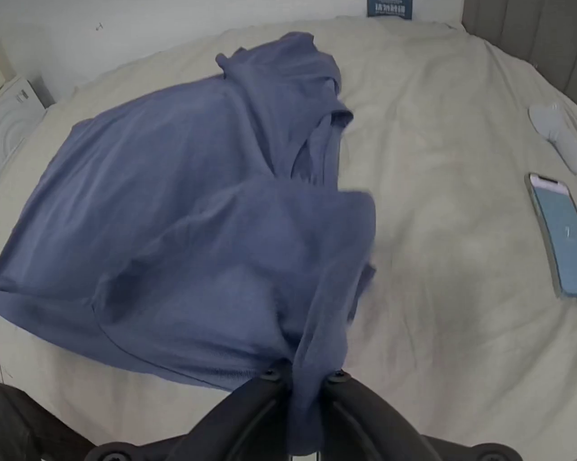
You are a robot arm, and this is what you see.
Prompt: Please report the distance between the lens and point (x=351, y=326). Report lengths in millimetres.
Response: 161 millimetres

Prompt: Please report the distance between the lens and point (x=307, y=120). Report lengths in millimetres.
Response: 266 millimetres

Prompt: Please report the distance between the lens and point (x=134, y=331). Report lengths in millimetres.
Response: 158 millimetres

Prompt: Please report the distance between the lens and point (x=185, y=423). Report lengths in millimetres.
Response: 139 millimetres

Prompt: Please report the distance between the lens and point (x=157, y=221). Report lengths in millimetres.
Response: 221 millimetres

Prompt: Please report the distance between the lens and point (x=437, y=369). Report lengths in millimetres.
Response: 132 millimetres

